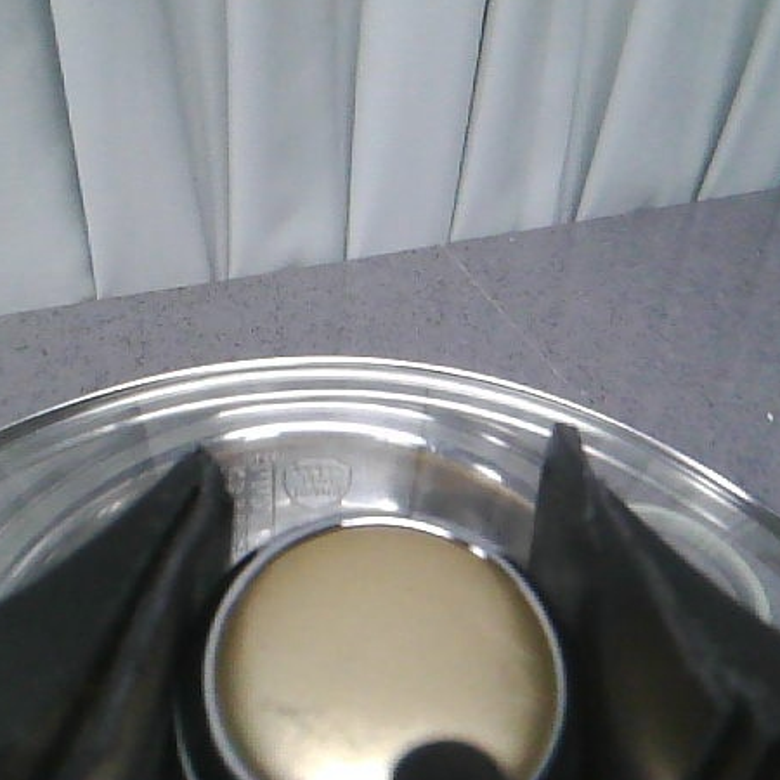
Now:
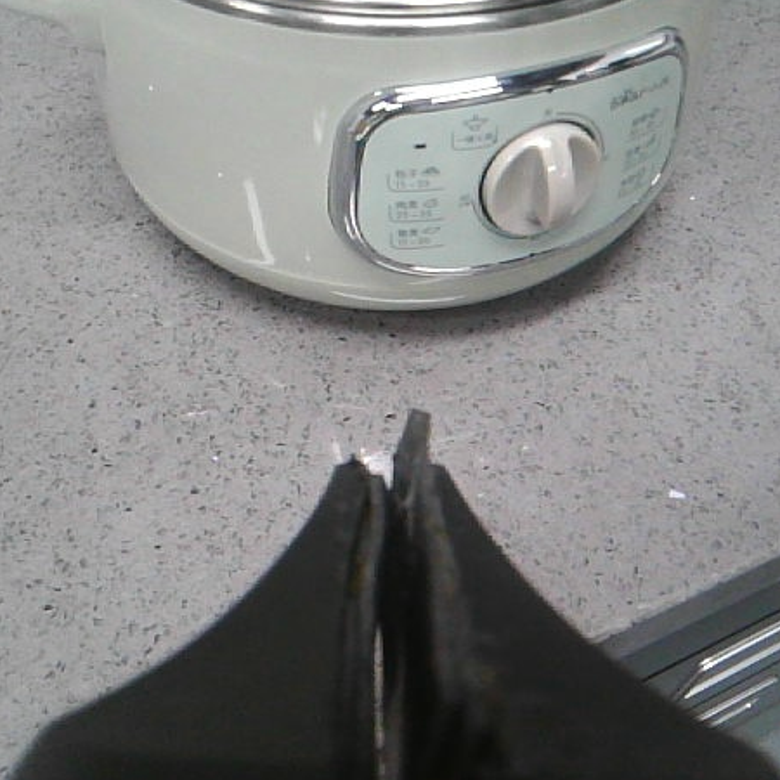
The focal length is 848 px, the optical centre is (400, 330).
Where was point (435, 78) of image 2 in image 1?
out of view
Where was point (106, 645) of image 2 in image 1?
out of view
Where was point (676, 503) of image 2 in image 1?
out of view
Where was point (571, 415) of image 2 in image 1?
out of view
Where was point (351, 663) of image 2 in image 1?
on the gripper
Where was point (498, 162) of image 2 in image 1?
out of view
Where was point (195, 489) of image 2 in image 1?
out of view
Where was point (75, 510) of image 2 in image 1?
out of view
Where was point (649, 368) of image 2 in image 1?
out of view
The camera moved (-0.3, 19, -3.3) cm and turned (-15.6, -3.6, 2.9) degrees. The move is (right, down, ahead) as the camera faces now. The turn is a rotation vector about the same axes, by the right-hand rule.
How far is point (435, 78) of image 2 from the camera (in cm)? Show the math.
Match in image 1: out of view, so can't triangulate
Depth by eye: about 23.6 cm
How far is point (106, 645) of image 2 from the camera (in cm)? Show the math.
Match in image 1: out of view, so can't triangulate
Depth by eye: about 25.5 cm
